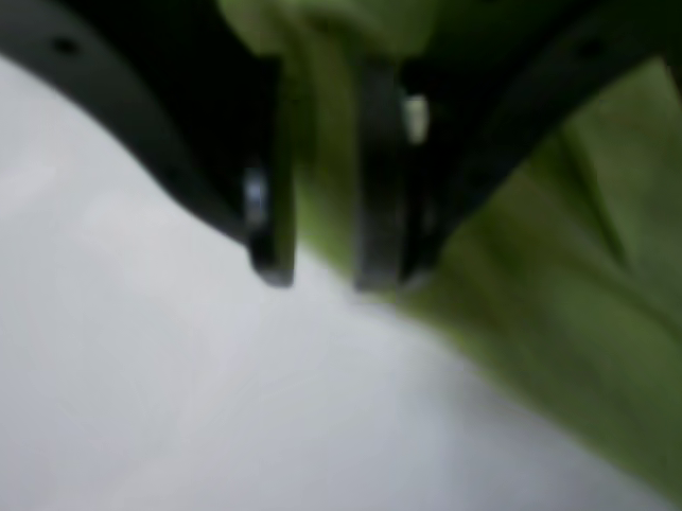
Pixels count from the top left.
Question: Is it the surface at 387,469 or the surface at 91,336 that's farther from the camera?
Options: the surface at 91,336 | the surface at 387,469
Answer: the surface at 387,469

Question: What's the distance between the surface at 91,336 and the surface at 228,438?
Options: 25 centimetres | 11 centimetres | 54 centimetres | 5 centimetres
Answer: 5 centimetres

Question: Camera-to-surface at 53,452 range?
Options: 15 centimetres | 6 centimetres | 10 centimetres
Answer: 15 centimetres

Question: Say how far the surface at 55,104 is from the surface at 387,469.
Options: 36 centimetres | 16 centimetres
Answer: 16 centimetres

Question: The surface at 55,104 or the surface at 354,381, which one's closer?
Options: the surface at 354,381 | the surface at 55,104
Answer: the surface at 55,104

